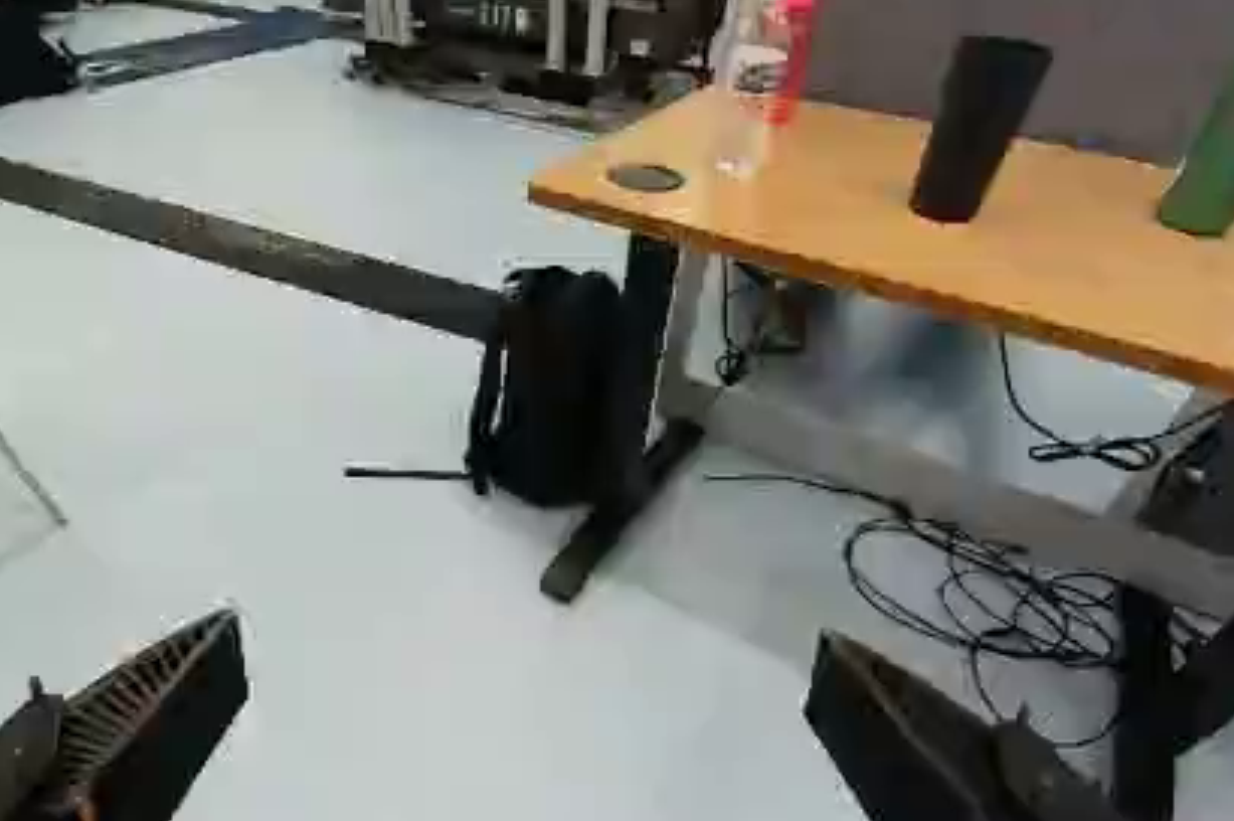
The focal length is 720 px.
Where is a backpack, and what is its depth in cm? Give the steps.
Pixel: (541, 399)
Edge pixels: (530, 498), (556, 267)
Span in pixels = √((556 − 530)² + (498 − 267)²) = 232 px
True span ≈ 43.7 cm
Depth = focal length × true span / span in pixels = 720 × 43.7 / 232 = 135.6 cm
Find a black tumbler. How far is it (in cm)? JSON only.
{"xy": [991, 86], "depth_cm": 68.2}
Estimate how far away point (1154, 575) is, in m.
1.271
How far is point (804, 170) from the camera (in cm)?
91.3
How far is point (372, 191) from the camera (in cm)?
261.0
